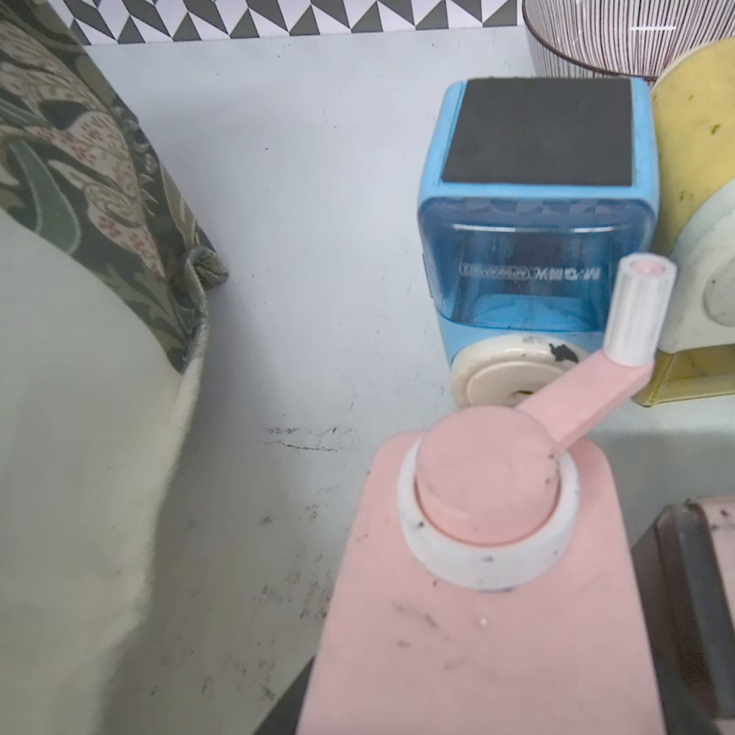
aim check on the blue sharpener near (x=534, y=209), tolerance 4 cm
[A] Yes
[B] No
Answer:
B
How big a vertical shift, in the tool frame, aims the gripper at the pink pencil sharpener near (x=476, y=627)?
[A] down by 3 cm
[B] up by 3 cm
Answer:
B
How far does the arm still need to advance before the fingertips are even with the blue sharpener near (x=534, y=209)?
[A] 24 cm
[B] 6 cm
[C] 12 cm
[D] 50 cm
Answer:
B
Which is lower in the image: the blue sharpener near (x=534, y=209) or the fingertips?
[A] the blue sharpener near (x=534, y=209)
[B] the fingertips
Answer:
B
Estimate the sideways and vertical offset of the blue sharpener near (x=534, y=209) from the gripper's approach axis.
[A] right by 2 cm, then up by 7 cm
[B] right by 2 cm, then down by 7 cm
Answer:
A
